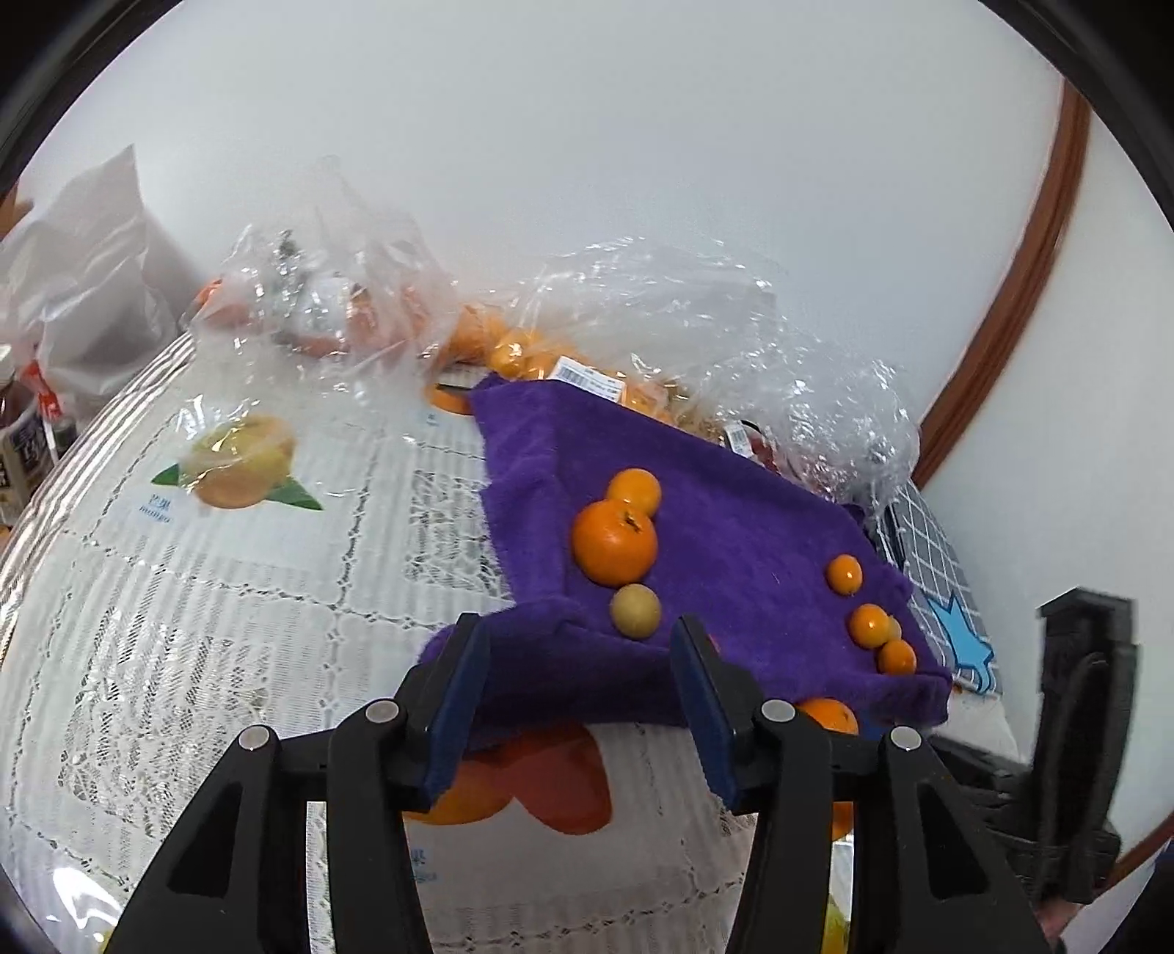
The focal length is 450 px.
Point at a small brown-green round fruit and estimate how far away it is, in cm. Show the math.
Position in the image: (633, 604)
Edge pixels: (610, 611), (660, 611)
Size in the image = 660 - 610 = 50 px
Actual size ≈ 2.3 cm
Depth = focal length × actual size / size in the image = 450 × 2.3 / 50 = 20.7 cm
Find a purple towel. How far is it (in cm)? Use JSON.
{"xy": [748, 544], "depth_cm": 32.3}
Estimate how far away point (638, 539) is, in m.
0.210
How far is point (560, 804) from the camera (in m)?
0.132
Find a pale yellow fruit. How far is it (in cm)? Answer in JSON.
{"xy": [238, 461], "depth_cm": 16.9}
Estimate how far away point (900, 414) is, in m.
0.381
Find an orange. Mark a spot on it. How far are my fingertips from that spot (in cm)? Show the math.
Where the fingertips would meet: pixel (581, 625), depth ≈ 13.1 cm
Orange: pixel (633, 485), depth ≈ 25.8 cm
Forward = object depth - fingertip depth = 25.8 - 13.1 = 12.7 cm
Right of the fingertips ≈ 3.0 cm
Down from the fingertips ≈ -4.7 cm
Total distance = √(forward² + right² + down²) = √(12.7² + 3.0² + (-4.7)²) = 13.9 cm
